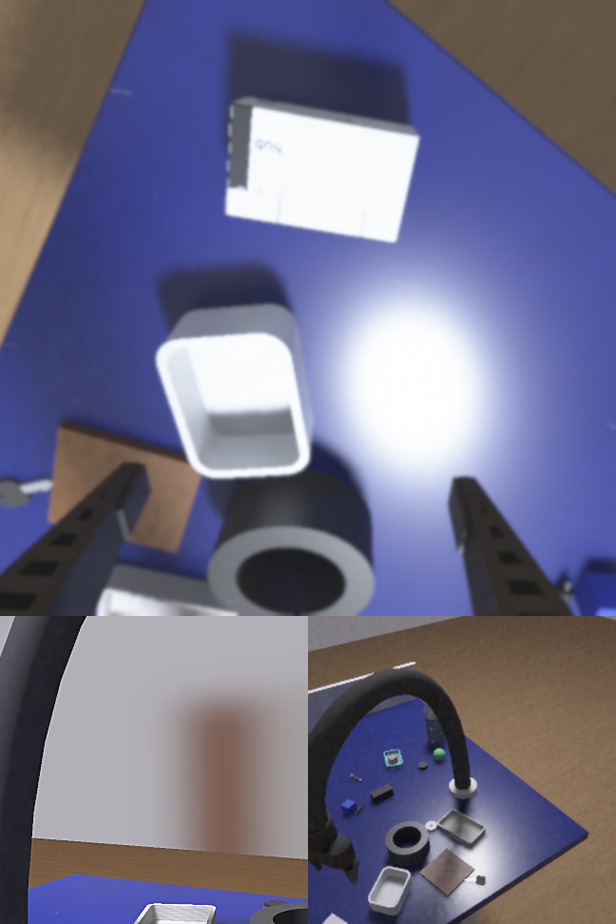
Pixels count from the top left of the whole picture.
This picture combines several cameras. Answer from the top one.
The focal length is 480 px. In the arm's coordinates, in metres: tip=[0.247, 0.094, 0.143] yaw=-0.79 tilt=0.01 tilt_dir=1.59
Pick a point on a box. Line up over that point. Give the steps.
Box: at (319, 169)
Spot straight below the gripper: (330, 266)
Gap right in the picture ≈ -0.004 m
Gap up in the picture ≈ 0.060 m
Picture right, in the arm's axes = (cos(yaw), sin(yaw)) = (cos(-0.79), sin(-0.79)) = (0.704, -0.710)
Picture up, in the arm's axes = (-sin(yaw), cos(yaw)) = (0.710, 0.704)
Move = gap right × picture right + gap up × picture up = -0.004 × (0.704, -0.710) + 0.060 × (0.710, 0.704) = (0.040, 0.045) m
New position = tip + move = (0.247, 0.094) + (0.040, 0.045) = (0.287, 0.139) m
Length of the move = √(0.040² + 0.045²) = 0.060 m
Lined up to begin with (within 0.02 m)? 0.060 ≥ 0.02, so no
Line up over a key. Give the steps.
Key: at (15, 489)
Spot straight below the gripper: (330, 266)
Gap right in the picture ≈ -0.229 m
Gap up in the picture ≈ -0.188 m
Picture right, in the arm's axes = (cos(yaw), sin(yaw)) = (cos(-0.79), sin(-0.79)) = (0.704, -0.710)
Picture up, in the arm's axes = (-sin(yaw), cos(yaw)) = (0.710, 0.704)
Move = gap right × picture right + gap up × picture up = -0.229 × (0.704, -0.710) + (-0.188) × (0.710, 0.704) = (-0.295, 0.030) m
New position = tip + move = (0.247, 0.094) + (-0.295, 0.030) = (-0.048, 0.124) m
Length of the move = √((-0.295)² + 0.030²) = 0.297 m
Lined up to begin with (within 0.02 m)? 0.297 ≥ 0.02, so no
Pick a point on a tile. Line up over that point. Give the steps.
Tile: at (100, 456)
Spot straight below the gripper: (330, 266)
Gap right in the picture ≈ -0.156 m
Gap up in the picture ≈ -0.146 m
Picture right, in the arm's axes = (cos(yaw), sin(yaw)) = (cos(-0.79), sin(-0.79)) = (0.704, -0.710)
Picture up, in the arm's axes = (-sin(yaw), cos(yaw)) = (0.710, 0.704)
Move = gap right × picture right + gap up × picture up = -0.156 × (0.704, -0.710) + (-0.146) × (0.710, 0.704) = (-0.213, 0.008) m
New position = tip + move = (0.247, 0.094) + (-0.213, 0.008) = (0.034, 0.102) m
Length of the move = √((-0.213)² + 0.008²) = 0.213 m
Lined up to begin with (within 0.02 m)? 0.213 ≥ 0.02, so no
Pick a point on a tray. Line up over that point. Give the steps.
Tray: at (238, 391)
Spot straight below the gripper: (330, 266)
Gap right in the picture ≈ -0.057 m
Gap up in the picture ≈ -0.089 m
Picture right, in the arm's axes = (cos(yaw), sin(yaw)) = (cos(-0.79), sin(-0.79)) = (0.704, -0.710)
Picture up, in the arm's axes = (-sin(yaw), cos(yaw)) = (0.710, 0.704)
Move = gap right × picture right + gap up × picture up = -0.057 × (0.704, -0.710) + (-0.089) × (0.710, 0.704) = (-0.103, -0.022) m
New position = tip + move = (0.247, 0.094) + (-0.103, -0.022) = (0.144, 0.072) m
Length of the move = √((-0.103)² + (-0.022)²) = 0.105 m
Lined up to begin with (within 0.02 m)? 0.105 ≥ 0.02, so no
